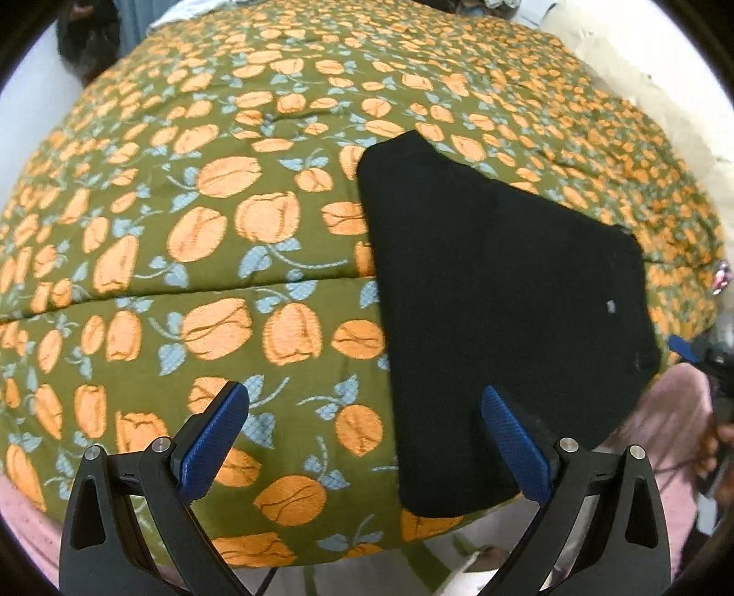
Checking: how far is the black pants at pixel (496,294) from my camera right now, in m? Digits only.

0.163

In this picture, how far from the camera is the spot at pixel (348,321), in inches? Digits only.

6.7

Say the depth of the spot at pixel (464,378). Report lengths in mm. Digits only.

146

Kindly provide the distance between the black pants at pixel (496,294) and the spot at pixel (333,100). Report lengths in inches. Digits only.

11.1

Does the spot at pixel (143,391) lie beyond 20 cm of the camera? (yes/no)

no

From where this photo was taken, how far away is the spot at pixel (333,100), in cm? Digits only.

27.1

